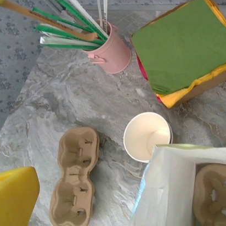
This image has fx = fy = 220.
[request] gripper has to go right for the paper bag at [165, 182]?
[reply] Yes.
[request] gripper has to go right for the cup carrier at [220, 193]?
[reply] Yes.
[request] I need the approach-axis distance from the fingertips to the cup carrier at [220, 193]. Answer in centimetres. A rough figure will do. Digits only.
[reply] 20
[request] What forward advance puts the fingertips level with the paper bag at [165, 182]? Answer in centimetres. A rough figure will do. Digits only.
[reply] 10
